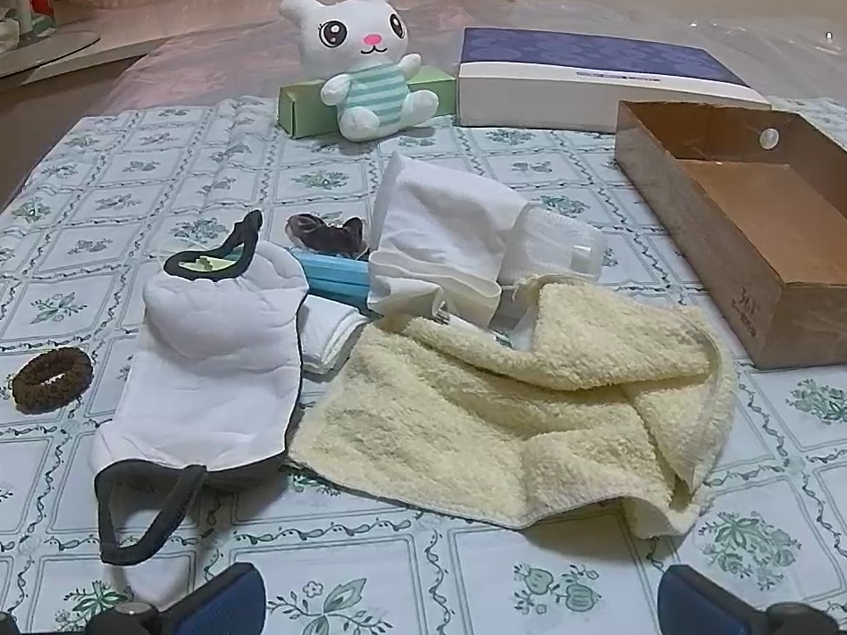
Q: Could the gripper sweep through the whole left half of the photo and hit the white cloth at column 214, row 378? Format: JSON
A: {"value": "yes"}
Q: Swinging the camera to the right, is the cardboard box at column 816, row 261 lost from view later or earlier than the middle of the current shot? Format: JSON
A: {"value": "later"}
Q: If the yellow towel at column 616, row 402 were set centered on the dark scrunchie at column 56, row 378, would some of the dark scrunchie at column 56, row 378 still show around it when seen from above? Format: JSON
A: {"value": "no"}
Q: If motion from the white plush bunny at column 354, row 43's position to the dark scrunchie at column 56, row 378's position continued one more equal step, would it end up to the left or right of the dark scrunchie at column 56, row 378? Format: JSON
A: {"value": "left"}
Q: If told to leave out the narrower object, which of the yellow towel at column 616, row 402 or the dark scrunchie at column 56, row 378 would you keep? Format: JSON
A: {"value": "the yellow towel"}
